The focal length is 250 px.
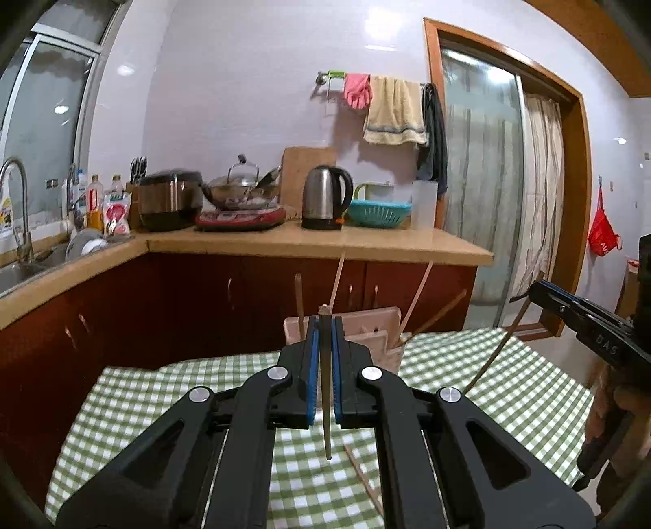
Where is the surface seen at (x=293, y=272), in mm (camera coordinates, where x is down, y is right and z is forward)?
(26, -90, 709)

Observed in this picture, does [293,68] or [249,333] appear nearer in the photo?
[249,333]

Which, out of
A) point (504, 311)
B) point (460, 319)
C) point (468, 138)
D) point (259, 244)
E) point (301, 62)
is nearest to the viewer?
point (259, 244)

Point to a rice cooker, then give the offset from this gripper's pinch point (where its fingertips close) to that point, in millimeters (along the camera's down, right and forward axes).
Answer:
[171,200], offset (-273, -584, 669)

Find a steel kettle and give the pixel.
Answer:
(326,197)

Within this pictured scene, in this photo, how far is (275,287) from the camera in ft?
2.377

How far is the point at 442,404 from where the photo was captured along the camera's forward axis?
5.9 cm

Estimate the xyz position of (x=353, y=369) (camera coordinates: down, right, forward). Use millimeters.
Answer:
(37, 10, 82)

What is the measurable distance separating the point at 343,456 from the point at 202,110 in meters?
1.546

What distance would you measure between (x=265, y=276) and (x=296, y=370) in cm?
65.6

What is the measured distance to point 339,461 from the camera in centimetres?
26.1

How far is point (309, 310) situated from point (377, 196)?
557 millimetres

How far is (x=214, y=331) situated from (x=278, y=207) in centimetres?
55.0

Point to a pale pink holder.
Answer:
(366, 330)

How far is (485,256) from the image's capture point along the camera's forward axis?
0.661 m

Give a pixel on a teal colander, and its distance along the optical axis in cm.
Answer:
[381,214], 94.2 cm

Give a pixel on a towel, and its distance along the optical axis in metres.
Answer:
(395, 110), 0.989 metres

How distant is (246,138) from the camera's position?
112.9 cm

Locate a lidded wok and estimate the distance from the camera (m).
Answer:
(240,191), 0.821 m

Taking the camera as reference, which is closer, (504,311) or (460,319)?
(460,319)

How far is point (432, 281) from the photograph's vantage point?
70.5 centimetres

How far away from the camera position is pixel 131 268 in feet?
2.043

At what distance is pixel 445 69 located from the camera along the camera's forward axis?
3.835 ft
